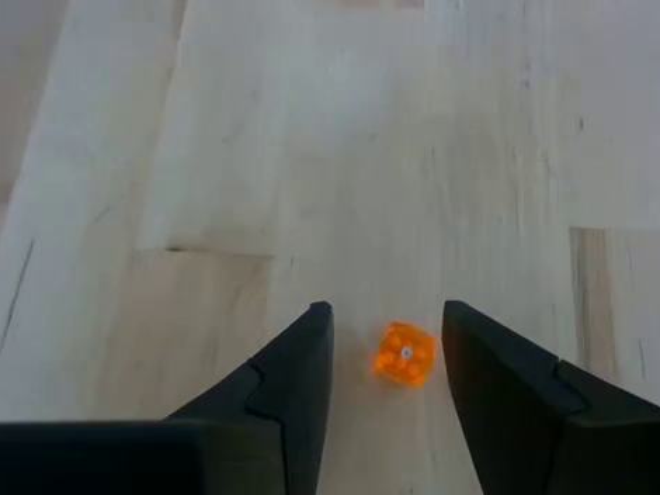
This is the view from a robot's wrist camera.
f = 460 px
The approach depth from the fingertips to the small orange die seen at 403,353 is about 0.5 centimetres.
